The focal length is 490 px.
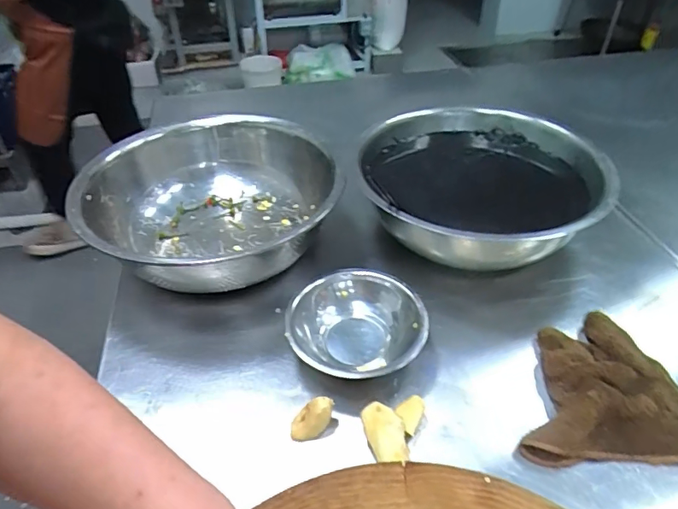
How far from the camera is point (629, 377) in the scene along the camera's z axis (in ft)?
1.824

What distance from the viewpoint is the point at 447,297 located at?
27.42 inches

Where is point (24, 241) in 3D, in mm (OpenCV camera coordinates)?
(-1365, -57, 2139)

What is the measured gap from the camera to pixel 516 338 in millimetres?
664

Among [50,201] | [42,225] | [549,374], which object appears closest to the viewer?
[549,374]

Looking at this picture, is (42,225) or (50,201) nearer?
(42,225)

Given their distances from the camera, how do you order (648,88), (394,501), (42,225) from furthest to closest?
(42,225)
(648,88)
(394,501)

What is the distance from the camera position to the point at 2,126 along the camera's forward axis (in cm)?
216.4

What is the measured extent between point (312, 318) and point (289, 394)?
0.097 m

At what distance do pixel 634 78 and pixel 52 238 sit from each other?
2.199 m

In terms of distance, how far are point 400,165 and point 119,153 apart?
0.472 meters

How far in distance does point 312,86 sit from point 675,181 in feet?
3.042

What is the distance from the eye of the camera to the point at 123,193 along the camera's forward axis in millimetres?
758

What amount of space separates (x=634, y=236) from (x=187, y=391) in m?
0.670

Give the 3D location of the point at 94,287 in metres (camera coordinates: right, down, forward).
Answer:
(-0.992, 0.133, 2.000)

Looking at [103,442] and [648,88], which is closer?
[103,442]

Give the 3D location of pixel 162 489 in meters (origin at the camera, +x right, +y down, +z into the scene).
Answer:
(-0.099, 0.132, 0.276)

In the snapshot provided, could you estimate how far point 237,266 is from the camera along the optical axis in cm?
65.3

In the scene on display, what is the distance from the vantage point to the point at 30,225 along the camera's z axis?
2155 mm

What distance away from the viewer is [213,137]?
87.6 centimetres

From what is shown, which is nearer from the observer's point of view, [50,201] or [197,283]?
[197,283]

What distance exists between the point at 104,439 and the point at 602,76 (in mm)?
1474

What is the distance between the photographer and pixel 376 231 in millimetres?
845
